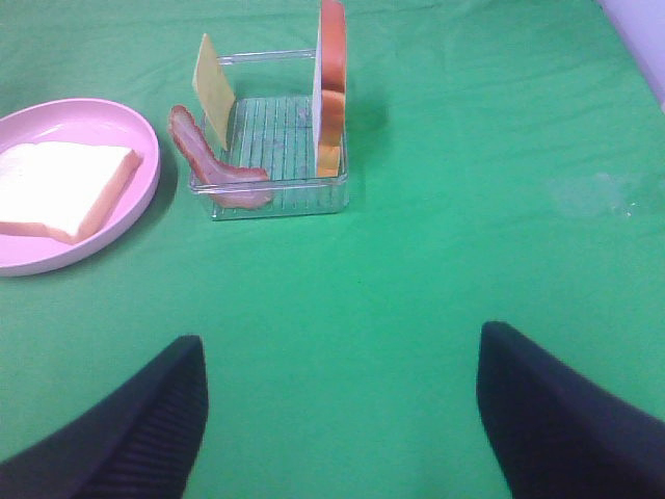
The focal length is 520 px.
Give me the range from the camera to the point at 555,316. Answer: Seen from the camera, the point at 555,316 lies at a depth of 387 millimeters.
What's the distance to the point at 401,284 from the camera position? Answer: The picture puts the point at 401,284 at a depth of 412 millimeters.
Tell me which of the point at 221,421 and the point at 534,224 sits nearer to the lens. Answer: Weighing the point at 221,421 against the point at 534,224 for camera distance, the nearer is the point at 221,421.
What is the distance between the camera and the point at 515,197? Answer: The point at 515,197 sits 462 millimeters from the camera.
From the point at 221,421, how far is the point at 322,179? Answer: Straight-line distance, the point at 221,421 to the point at 322,179: 202 millimeters.
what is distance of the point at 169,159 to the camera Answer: The z-distance from the camera to the point at 169,159 is 518 millimeters.
